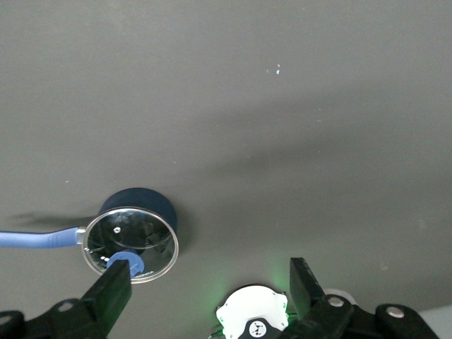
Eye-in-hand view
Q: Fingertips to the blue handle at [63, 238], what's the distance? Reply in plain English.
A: Straight-line range from the fingertips to the blue handle at [63, 238]: 44.9 cm.
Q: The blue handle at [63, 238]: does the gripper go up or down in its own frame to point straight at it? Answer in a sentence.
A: To aim directly at the blue handle at [63, 238], the end effector must shift, in its own frame, down.
